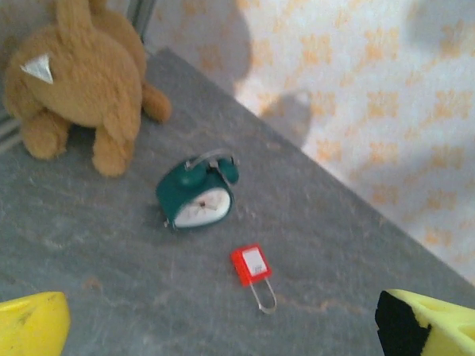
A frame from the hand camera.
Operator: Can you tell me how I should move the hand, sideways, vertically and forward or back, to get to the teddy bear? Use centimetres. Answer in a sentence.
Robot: From the current fingertip position, the teddy bear is reached by moving 12.8 cm to the left, 3.9 cm up and 23.7 cm forward.
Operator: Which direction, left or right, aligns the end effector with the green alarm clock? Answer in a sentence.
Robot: To center on the green alarm clock, the arm must translate left.
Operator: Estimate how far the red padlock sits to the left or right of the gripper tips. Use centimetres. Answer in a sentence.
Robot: Relative to the jaws, the side-to-side position of the red padlock is 3.9 cm to the right.
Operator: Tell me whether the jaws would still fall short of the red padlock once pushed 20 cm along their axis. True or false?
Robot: True.
